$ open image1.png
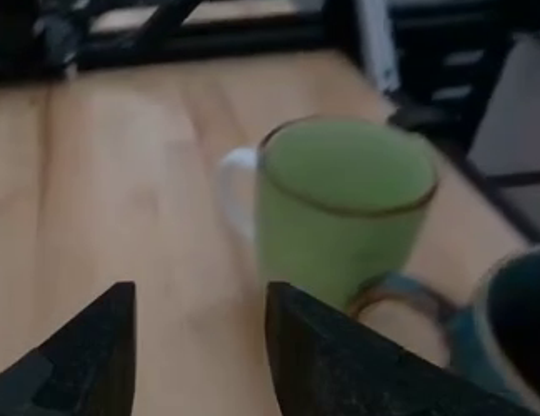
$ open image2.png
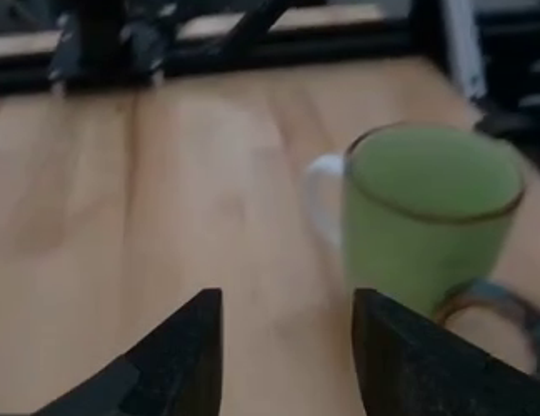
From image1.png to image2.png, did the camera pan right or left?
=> Left
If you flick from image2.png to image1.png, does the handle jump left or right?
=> Left
